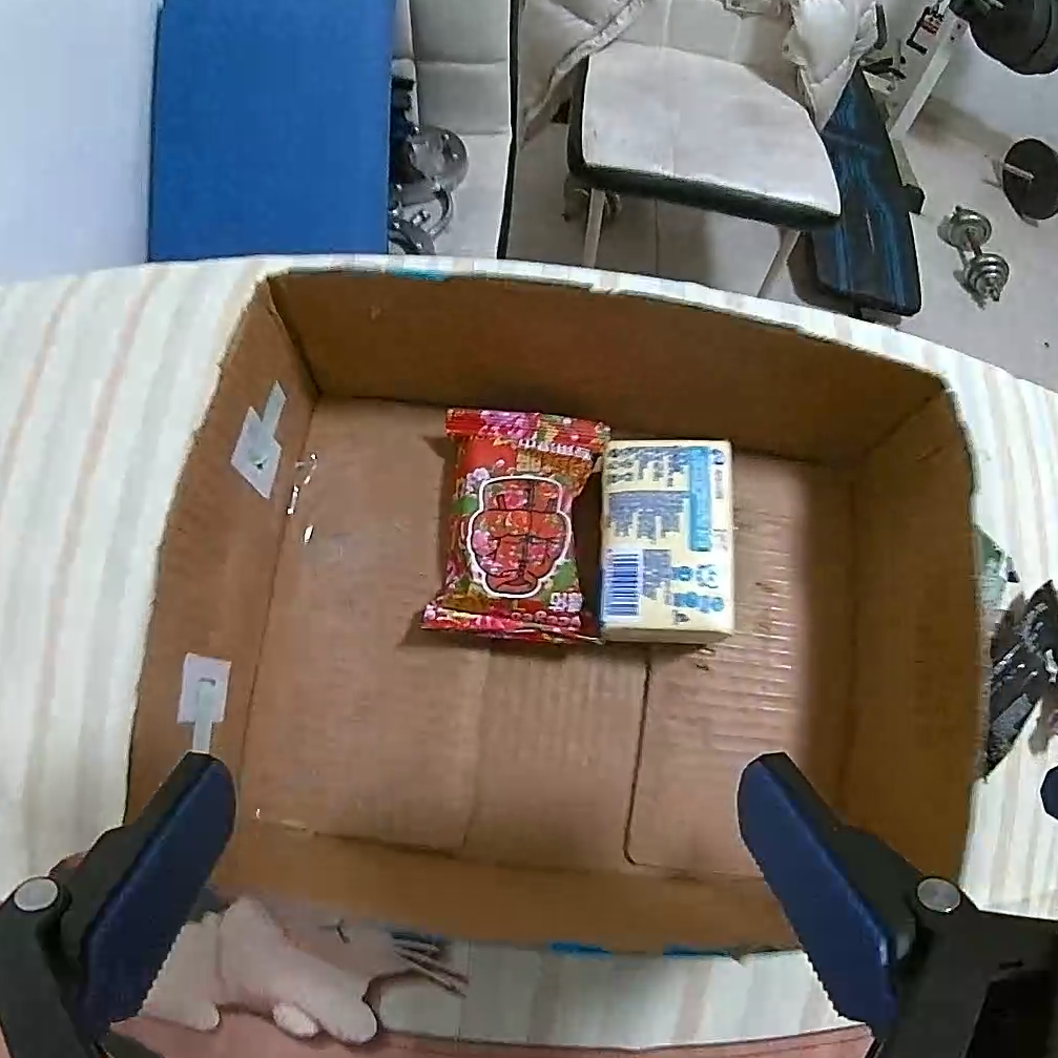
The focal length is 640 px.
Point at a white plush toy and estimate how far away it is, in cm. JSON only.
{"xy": [279, 973], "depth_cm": 28.9}
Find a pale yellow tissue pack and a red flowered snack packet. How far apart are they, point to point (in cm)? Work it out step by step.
Pale yellow tissue pack: pixel (668, 542), depth ≈ 28.7 cm
Red flowered snack packet: pixel (518, 526), depth ≈ 30.7 cm
Gap across the image ≈ 7.0 cm
Depth gap = 30.7 − 28.7 = 2.0 cm
Distance = √(gap across the image² + depth gap²) = √(7.0² + 2.0²) = 7.3 cm
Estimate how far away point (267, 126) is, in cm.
60.8
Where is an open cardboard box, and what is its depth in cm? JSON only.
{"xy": [910, 616], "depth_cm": 26.8}
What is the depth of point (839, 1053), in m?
0.270
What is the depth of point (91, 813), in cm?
30.7
